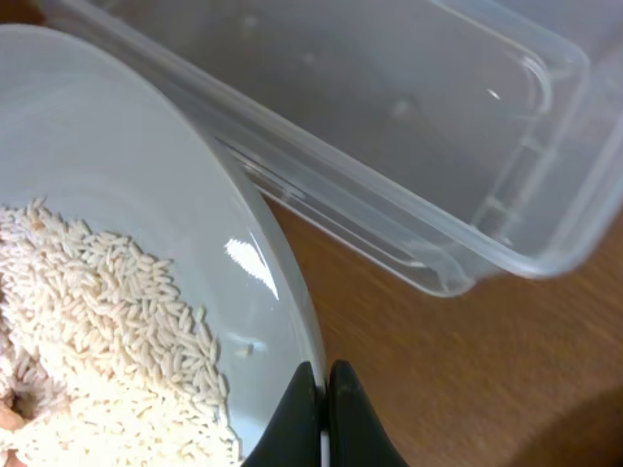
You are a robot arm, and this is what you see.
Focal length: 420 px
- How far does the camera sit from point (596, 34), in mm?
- About 245 mm from the camera.
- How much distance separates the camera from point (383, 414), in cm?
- About 22.3 cm.
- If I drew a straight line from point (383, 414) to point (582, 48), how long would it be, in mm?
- My estimate is 253 mm.
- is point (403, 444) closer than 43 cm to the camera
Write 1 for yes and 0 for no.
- 1
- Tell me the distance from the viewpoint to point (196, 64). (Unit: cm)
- 28.5 cm.
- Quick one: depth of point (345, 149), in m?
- I'd say 0.261 m.
